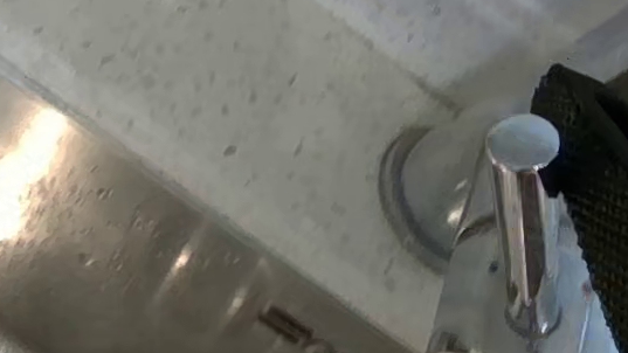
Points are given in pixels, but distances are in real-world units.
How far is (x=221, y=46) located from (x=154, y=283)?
0.314 feet

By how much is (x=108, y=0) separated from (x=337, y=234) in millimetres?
106

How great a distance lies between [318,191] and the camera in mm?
256

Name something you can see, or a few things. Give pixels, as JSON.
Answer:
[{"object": "small side lever", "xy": [523, 217]}]

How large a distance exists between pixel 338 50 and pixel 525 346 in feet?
0.454

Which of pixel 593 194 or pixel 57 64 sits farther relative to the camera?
pixel 57 64

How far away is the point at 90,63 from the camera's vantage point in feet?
0.743

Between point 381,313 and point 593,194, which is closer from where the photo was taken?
point 593,194

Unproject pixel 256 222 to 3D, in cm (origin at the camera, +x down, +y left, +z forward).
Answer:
(1.4, 1.8, 24.2)

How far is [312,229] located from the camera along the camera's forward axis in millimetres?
250

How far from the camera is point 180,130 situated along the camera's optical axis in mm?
236

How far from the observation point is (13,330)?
1.252ft

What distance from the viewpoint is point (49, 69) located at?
0.220 metres

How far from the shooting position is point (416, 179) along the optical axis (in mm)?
261

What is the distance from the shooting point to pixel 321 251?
249 mm

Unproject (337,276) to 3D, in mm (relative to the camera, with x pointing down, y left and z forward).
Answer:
(32, -7, 251)

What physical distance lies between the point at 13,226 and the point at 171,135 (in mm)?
103
